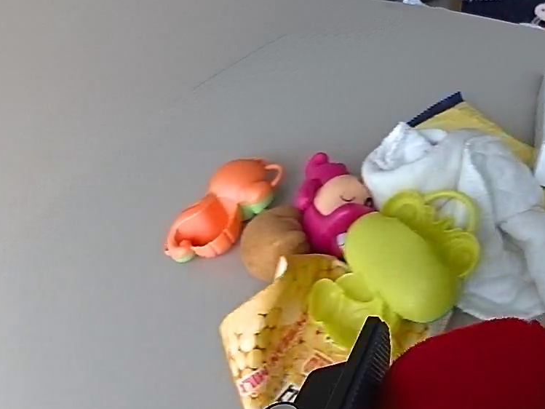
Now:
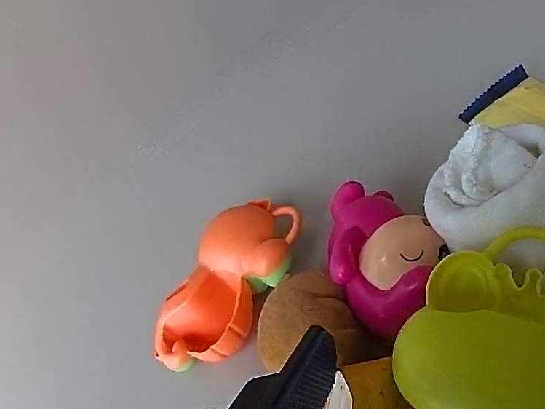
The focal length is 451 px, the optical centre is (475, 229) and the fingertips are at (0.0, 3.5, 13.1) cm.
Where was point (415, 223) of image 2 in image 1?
[354, 180]
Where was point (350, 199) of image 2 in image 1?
[318, 163]
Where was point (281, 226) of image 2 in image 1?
[269, 175]
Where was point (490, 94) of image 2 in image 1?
[431, 110]
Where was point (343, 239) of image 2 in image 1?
[308, 184]
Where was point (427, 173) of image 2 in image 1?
[368, 152]
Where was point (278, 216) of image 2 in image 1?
[268, 169]
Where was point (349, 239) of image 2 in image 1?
[311, 184]
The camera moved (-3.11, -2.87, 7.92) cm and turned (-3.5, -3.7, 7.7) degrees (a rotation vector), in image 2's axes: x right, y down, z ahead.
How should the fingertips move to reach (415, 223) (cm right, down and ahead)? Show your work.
Match in image 1: (354, 180)
Lens distortion: small
Without the rotation = (354, 180) rotated by (3.5, 3.7, -7.7) degrees = (377, 168)
Disparity in y = 168 - 223 = -55 px
Pixels from centre = 168 - 229 = -61 px
Depth = (focal length * move down - pixels from centre * move ahead) / disparity = (451 * (-2.87) - (-61) * 7.92) / (-55) = (-1294.37 - (-483.12)) / (-55) = -811.25 / (-55) = 14.8 cm
Right of the camera = (x - centre x) * depth / focal length = (415 - 475) * 14.8 / 451 = -2.0 cm
Down from the camera = (y - centre y) * depth / focal length = (223 - 229) * 14.8 / 451 = -0.2 cm
From the fingertips = (right, down, depth) - fingertips = (-2.0, -0.2, 14.8) - (0.0, 3.5, 13.1) = (-2.0, -3.7, 1.7) cm
Would closing now pinch that exact spot? no
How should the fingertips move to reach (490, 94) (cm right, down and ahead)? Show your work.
Match in image 1: (431, 110)
Lens distortion: small
Without the rotation = (431, 110) rotated by (3.5, 3.7, -7.7) degrees = (442, 86)
Disparity in x = 442 - 490 = -48 px
Pixels from centre = 442 - 475 = -33 px
Depth = (focal length * move right - pixels from centre * move ahead) / disparity = (451 * (-3.11) - (-33) * 7.92) / (-48) = (-1402.61 - (-261.36)) / (-48) = -1141.25 / (-48) = 23.8 cm
Right of the camera ≈ 0.8 cm
Down from the camera ≈ -7.3 cm
From the fingertips = (right, down, depth) - fingertips = (0.8, -7.3, 23.8) - (0.0, 3.5, 13.1) = (0.8, -10.8, 10.7) cm
Would closing now pinch that exact spot? no
